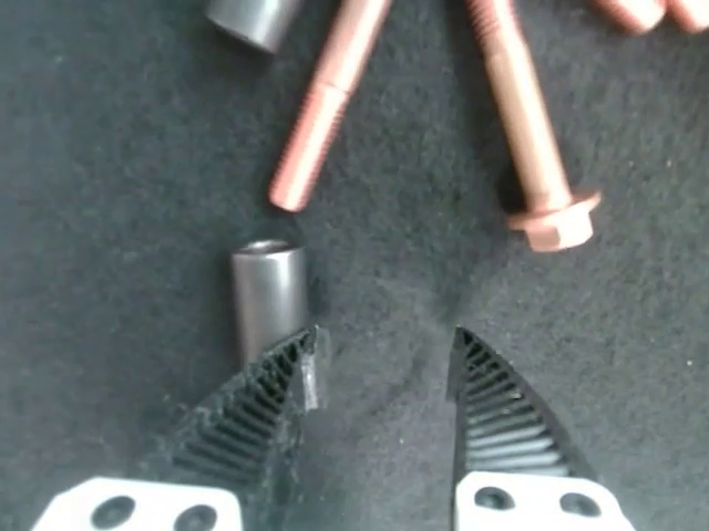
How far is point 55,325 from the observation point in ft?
0.43

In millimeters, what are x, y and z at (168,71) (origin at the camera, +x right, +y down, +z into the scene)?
(-45, -45, 115)

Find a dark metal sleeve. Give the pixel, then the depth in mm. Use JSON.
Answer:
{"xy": [268, 297], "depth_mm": 120}

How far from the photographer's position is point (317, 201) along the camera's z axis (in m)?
0.12

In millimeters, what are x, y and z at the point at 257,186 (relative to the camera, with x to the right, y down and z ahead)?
(-27, -20, 123)

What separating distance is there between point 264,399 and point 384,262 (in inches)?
1.85

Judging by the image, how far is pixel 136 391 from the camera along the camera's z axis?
0.452 ft

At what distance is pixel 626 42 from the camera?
4.60 inches

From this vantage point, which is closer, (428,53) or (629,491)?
(428,53)

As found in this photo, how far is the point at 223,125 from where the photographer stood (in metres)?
0.12

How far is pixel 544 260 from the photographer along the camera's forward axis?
0.429ft

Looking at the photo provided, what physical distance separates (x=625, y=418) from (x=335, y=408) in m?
0.08

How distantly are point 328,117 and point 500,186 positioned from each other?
4.6cm

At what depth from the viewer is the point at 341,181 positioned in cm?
12.3

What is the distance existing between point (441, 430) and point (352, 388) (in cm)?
2.9

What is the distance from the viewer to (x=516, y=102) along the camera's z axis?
11.2 centimetres
